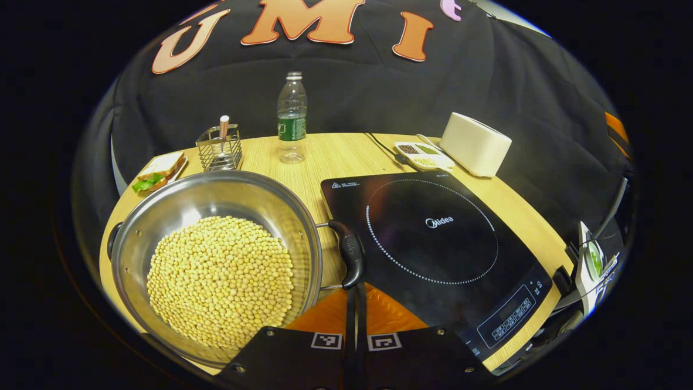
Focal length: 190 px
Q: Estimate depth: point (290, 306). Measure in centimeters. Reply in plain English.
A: Relative to the camera, point (290, 306) sits at a depth of 15.6 centimeters.
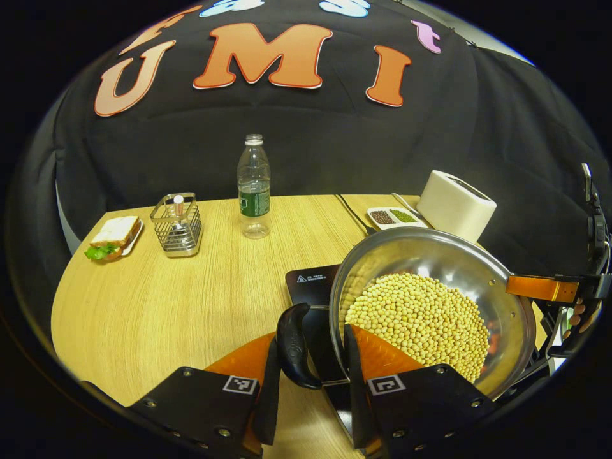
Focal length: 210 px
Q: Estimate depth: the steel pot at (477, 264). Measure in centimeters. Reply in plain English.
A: Relative to the camera, the steel pot at (477, 264) sits at a depth of 20.6 centimeters.
